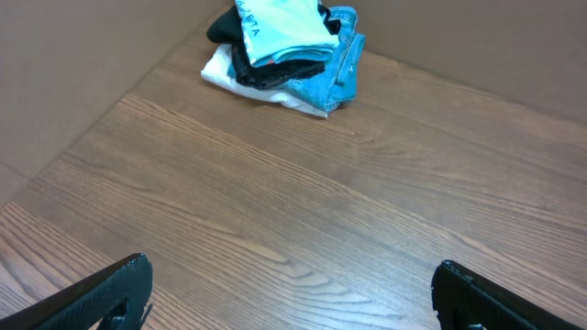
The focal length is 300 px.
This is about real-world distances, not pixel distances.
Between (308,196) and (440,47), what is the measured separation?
0.447 metres

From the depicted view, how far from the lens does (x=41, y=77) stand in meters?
0.466

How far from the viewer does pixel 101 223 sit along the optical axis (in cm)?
47.8

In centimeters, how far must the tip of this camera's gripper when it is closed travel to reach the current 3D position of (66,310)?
5.8

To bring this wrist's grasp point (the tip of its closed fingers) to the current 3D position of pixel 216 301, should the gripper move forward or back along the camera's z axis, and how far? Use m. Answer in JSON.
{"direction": "forward", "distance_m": 0.332}

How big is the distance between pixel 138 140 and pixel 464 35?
68.2cm

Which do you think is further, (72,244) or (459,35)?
(459,35)

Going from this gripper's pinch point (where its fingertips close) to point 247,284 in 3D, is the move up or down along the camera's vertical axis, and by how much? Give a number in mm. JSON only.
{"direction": "down", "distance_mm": 142}

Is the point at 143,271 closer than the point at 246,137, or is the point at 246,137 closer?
the point at 143,271

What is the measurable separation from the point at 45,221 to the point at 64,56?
271 mm

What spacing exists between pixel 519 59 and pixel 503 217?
0.326 metres

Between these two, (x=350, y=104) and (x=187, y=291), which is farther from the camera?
(x=350, y=104)

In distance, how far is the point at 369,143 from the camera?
0.585m

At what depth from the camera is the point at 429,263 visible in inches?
18.40

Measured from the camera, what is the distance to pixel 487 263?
18.55 inches

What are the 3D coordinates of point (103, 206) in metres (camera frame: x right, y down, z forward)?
(-0.319, 0.068, 0.493)

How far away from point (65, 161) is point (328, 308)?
52.1 cm

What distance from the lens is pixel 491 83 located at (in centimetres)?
65.7

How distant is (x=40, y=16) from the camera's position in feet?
1.426

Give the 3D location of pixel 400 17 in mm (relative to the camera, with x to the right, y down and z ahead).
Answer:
(227, -318, 635)

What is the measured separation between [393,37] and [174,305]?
2.237ft

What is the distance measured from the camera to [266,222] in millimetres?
492

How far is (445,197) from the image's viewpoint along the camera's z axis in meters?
0.529

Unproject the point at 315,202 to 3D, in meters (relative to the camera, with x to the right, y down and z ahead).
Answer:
(0.035, 0.063, 0.514)

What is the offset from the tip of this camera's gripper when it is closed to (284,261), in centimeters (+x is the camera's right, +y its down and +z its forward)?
(-1.4, 11.5, 36.5)

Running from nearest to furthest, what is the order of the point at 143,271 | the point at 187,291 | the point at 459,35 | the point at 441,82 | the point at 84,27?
the point at 143,271 < the point at 187,291 < the point at 84,27 < the point at 459,35 < the point at 441,82

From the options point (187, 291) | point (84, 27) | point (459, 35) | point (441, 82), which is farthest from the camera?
point (441, 82)
